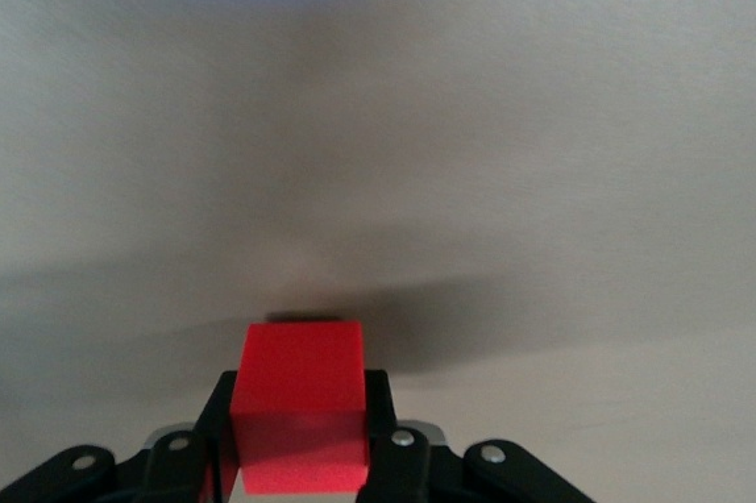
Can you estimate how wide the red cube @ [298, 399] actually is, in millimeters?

35 millimeters

